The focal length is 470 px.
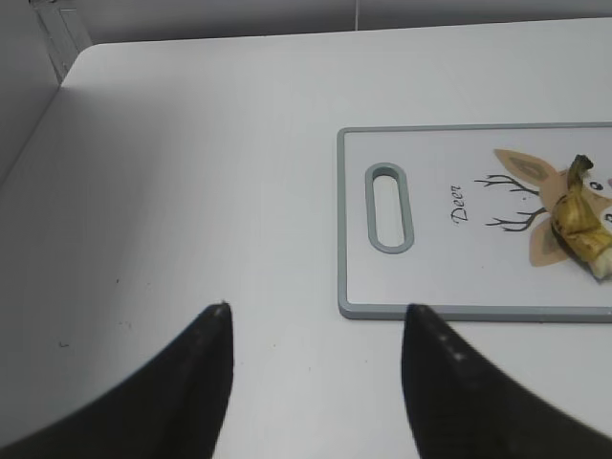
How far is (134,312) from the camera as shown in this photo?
0.39 metres

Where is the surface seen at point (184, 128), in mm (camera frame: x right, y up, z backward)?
(-144, 99, -540)

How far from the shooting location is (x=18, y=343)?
0.38 m

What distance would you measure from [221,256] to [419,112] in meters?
0.28

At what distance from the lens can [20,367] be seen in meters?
0.36

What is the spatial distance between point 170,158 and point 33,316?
20.3 cm

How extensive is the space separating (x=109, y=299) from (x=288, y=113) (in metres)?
0.28

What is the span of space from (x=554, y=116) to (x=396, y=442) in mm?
391

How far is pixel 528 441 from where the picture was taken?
65 mm

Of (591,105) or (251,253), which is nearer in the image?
(251,253)

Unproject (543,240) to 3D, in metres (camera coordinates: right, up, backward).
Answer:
(0.202, -0.022, -0.410)

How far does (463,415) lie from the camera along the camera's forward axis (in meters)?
0.08

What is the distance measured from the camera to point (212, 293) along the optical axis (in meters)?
0.40

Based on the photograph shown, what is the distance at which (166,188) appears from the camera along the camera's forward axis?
48.0cm

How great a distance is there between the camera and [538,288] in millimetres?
382

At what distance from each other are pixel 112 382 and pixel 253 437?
11.7cm

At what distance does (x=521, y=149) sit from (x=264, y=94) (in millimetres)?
298

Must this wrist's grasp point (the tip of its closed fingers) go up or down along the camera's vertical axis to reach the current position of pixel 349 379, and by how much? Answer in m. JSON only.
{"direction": "down", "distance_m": 0.088}

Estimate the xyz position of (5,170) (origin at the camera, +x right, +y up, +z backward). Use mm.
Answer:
(-323, 47, -503)

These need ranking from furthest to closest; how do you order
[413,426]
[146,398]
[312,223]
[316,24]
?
[316,24] > [312,223] > [413,426] > [146,398]

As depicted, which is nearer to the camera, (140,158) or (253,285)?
(253,285)

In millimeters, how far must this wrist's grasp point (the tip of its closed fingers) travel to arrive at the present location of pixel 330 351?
251

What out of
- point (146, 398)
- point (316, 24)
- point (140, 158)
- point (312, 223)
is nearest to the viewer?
point (146, 398)

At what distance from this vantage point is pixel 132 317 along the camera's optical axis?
38.8cm

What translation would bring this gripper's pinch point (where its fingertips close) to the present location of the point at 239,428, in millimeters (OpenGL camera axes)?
(-51, -116, -208)

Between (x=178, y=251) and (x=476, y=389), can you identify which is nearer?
(x=476, y=389)

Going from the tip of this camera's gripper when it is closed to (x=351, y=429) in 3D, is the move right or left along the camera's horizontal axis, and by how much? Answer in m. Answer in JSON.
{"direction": "right", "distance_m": 0.026}
